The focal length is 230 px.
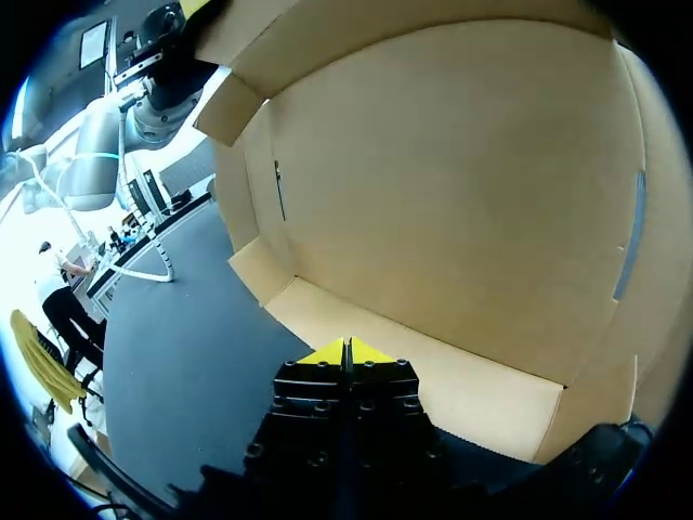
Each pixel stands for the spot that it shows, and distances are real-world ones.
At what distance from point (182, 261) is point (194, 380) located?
23.9 cm

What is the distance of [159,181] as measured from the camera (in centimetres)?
199.2

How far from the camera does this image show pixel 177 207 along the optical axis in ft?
3.360

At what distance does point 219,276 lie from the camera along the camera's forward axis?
0.690ft

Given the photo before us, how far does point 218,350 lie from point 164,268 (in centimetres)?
26.9

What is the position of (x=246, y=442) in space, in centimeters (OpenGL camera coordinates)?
(-5.0, -8.8, -7.6)

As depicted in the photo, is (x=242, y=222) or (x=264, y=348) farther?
(x=242, y=222)

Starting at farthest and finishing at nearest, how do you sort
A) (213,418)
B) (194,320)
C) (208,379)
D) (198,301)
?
(198,301) > (194,320) > (208,379) > (213,418)

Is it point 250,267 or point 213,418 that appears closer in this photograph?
point 213,418

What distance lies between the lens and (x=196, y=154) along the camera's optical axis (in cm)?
224.9

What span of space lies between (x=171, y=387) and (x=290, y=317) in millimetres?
108

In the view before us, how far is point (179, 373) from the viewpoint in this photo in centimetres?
11.5

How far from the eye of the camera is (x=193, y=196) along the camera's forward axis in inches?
46.40

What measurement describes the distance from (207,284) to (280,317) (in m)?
0.118

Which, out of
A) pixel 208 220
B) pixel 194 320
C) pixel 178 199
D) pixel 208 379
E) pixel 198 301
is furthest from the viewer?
pixel 178 199

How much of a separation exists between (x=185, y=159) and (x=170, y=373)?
10.342 ft

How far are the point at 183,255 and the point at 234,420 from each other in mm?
312

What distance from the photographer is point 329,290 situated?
6.24 inches

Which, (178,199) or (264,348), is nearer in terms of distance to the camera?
(264,348)

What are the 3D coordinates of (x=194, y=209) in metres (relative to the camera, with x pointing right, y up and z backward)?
(-0.879, 0.290, -1.062)

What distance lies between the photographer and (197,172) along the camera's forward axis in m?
2.207

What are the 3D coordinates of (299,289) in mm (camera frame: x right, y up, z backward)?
(-37, -22, -168)

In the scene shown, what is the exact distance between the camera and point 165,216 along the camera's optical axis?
946 millimetres
